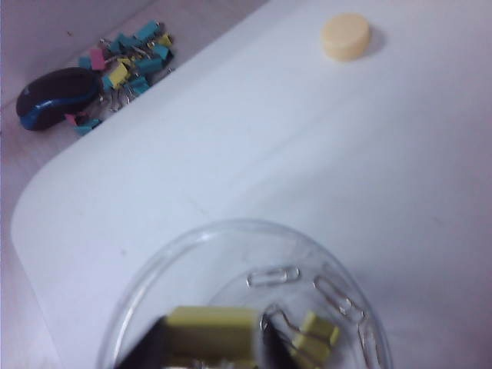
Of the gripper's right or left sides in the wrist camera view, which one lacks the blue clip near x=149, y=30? Right
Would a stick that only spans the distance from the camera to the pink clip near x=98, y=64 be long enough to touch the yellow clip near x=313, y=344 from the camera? Yes
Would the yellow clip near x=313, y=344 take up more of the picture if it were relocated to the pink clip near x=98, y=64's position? No
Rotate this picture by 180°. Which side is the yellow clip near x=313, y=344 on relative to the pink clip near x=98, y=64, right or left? Left
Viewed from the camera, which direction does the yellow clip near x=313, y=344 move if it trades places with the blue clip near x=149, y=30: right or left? Left
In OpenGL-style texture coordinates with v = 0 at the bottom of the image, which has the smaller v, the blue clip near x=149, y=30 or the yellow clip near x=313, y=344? The yellow clip
